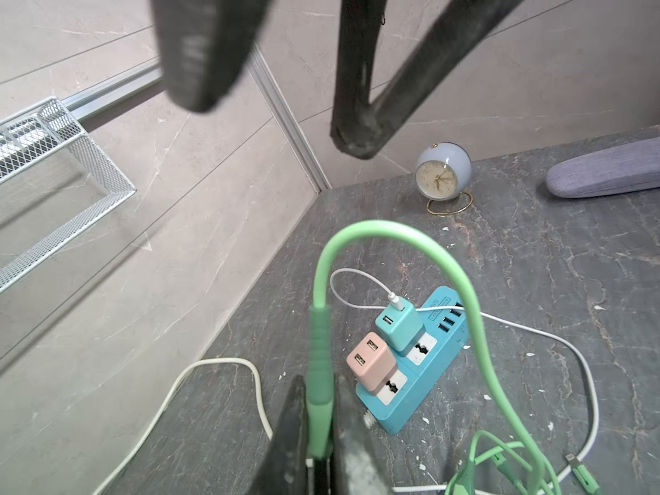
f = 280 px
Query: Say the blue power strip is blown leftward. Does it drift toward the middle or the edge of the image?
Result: the middle
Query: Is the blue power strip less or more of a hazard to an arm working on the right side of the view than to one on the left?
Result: more
